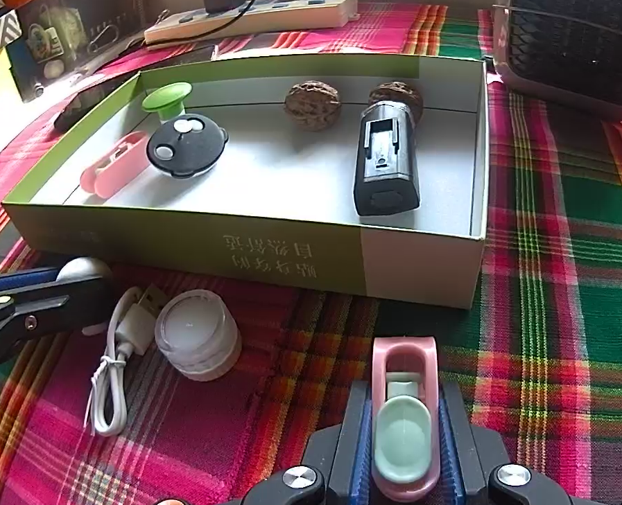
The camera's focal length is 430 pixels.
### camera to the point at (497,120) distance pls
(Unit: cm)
about 23.1 cm

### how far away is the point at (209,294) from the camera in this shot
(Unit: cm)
about 14.4 cm

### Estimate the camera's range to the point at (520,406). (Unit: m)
about 0.114 m

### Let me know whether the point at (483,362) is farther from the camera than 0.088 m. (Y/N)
Y

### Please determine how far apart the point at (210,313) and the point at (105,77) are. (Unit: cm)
about 43.3 cm

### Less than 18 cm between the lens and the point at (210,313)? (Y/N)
Y

